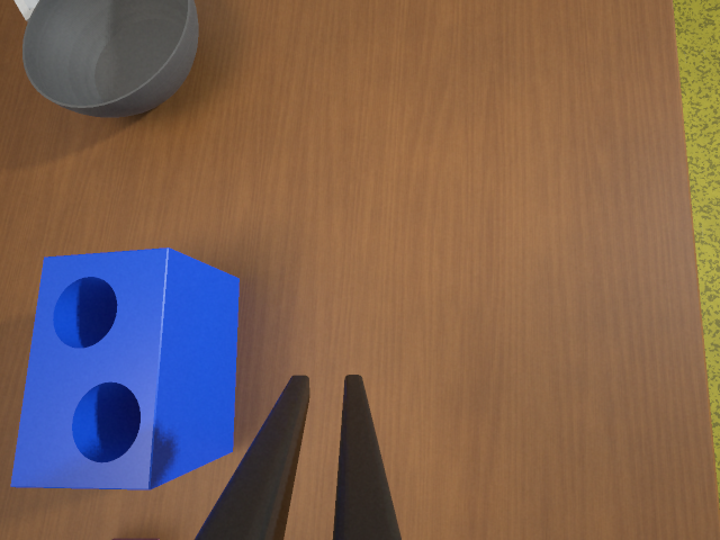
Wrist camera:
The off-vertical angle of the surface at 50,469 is 90°.
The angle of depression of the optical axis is 75°.
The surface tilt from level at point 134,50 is 0°.
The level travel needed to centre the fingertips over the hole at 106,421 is 98 mm.
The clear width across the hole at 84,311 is 31 mm.
